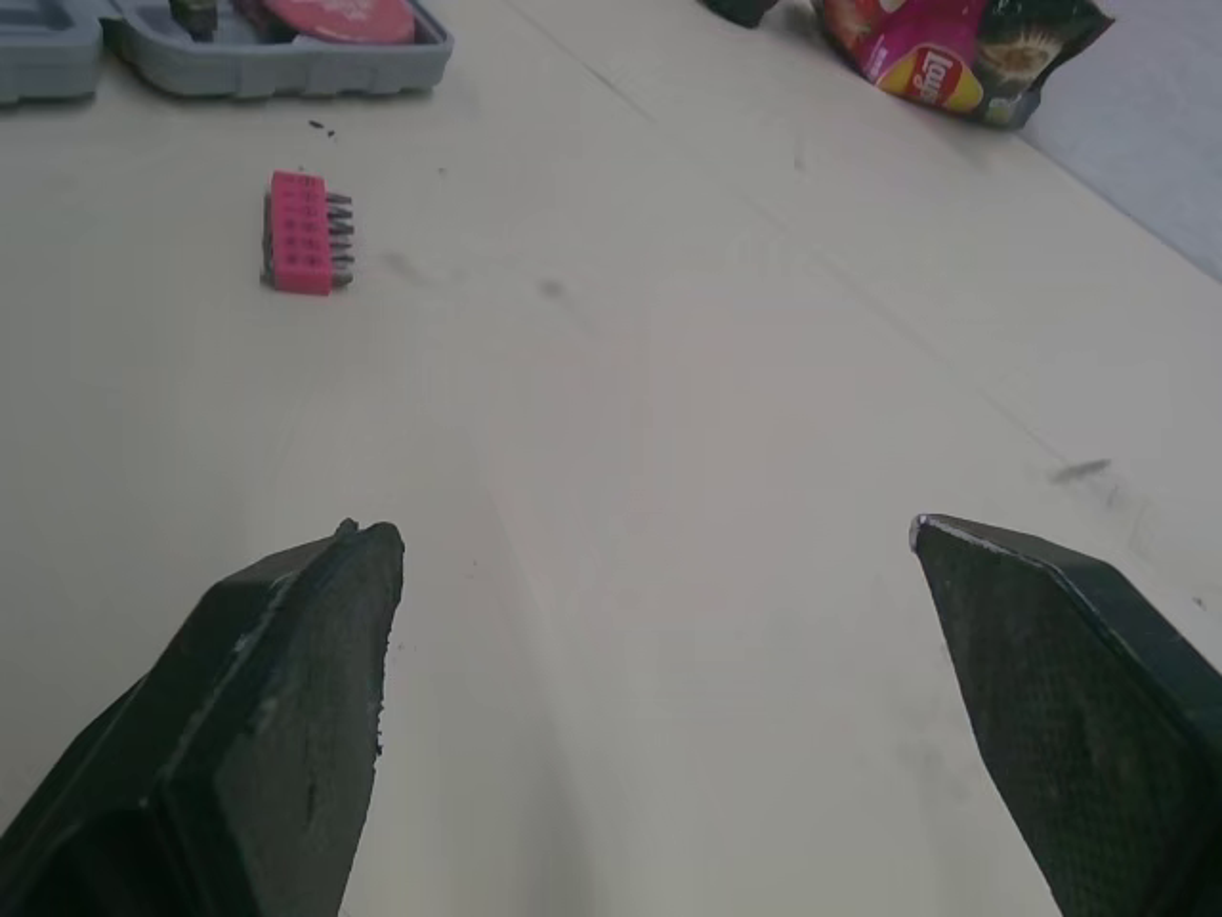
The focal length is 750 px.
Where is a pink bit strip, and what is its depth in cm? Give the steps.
Pixel: (302, 232)
Edge pixels: (262, 233), (354, 233)
Size in the image = 354 − 262 = 92 px
Real size ≈ 2.4 cm
Distance from the camera = focal length × real size / size in the image = 750 × 2.4 / 92 = 19.6 cm
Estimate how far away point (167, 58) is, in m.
0.23
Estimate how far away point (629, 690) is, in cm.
16.2
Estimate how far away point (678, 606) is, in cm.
18.0
